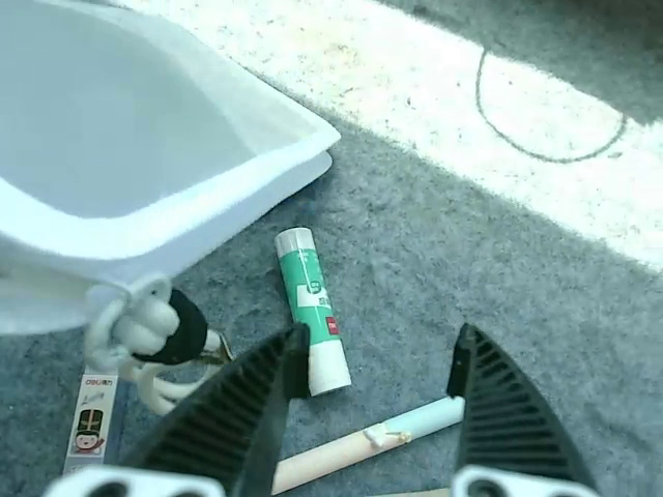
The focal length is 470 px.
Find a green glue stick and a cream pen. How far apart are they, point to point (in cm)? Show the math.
Green glue stick: at (308, 311), depth ≈ 22.4 cm
Cream pen: at (363, 445), depth ≈ 21.2 cm
Difference in the image plane ≈ 6.5 cm
Depth difference = 22.4 − 21.2 = 1.2 cm
Total distance = √(difference in the image plane² + depth difference²) = √(6.5² + 1.2²) = 6.6 cm
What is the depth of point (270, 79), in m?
0.290
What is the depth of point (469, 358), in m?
0.114
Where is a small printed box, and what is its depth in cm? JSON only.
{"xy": [91, 419], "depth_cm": 20.6}
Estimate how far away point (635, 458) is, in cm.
22.3
